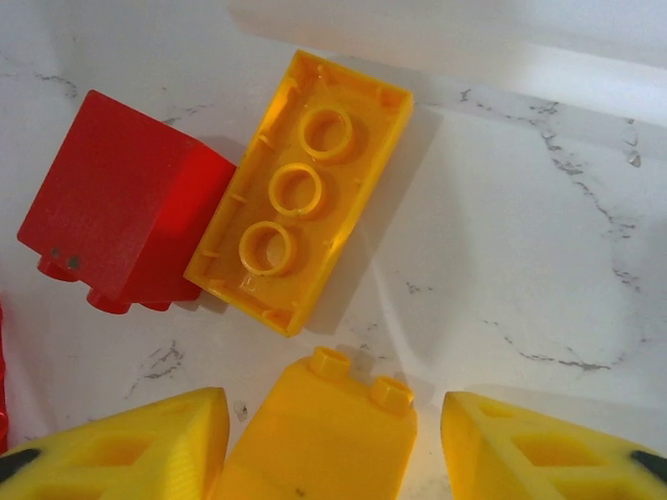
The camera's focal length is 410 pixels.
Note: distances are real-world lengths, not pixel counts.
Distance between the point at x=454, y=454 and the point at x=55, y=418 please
About 11.5 cm, straight-line.
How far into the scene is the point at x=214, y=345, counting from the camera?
The depth is 11.3 cm.
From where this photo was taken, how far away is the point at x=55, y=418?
Somewhere near 12.1 cm.
